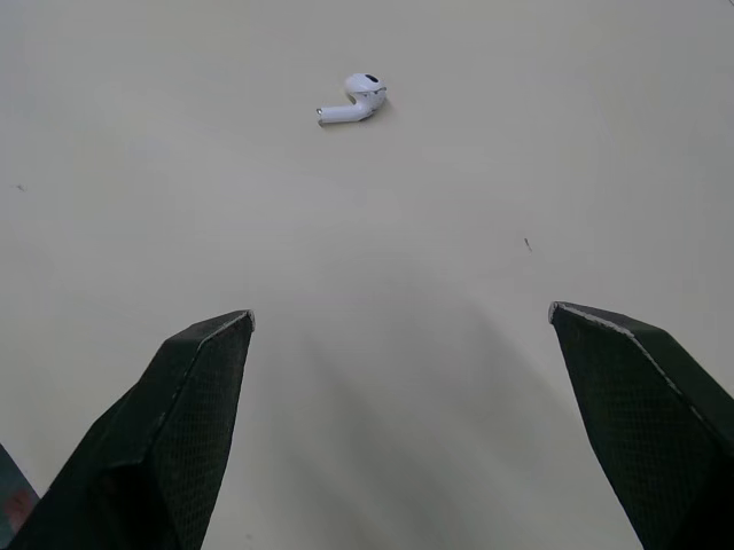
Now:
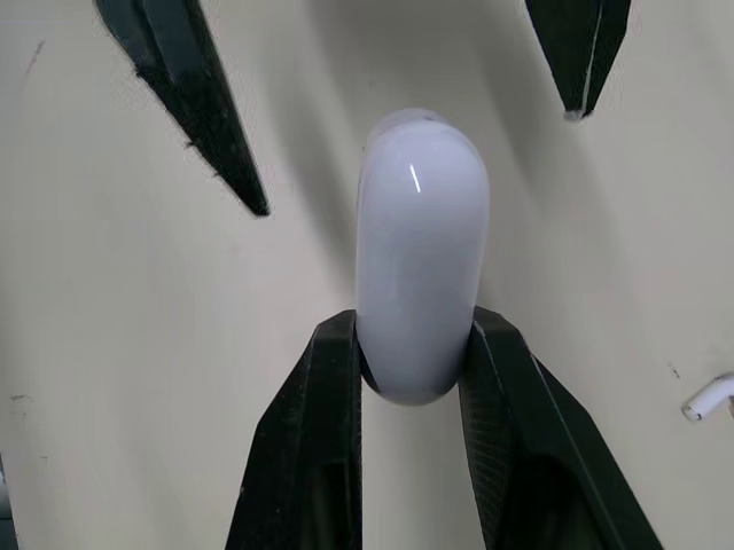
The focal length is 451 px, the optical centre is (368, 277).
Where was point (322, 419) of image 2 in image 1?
on the gripper
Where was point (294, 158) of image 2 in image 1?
out of view
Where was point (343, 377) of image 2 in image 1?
on the gripper
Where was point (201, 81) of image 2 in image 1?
moved
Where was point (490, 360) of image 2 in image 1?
on the gripper
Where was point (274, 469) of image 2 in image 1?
on the gripper
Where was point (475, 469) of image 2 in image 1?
on the gripper
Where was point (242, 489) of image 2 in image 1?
on the gripper
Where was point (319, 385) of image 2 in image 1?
on the gripper
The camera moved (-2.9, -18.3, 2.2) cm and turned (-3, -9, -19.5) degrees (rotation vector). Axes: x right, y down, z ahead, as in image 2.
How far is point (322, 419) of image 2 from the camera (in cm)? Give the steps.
Same point in image 1: it moves with the camera, so can't triangulate
Depth ≈ 6.5 cm
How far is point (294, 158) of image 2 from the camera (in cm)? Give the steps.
Same point in image 1: out of view, so can't triangulate
Depth ≈ 17.1 cm
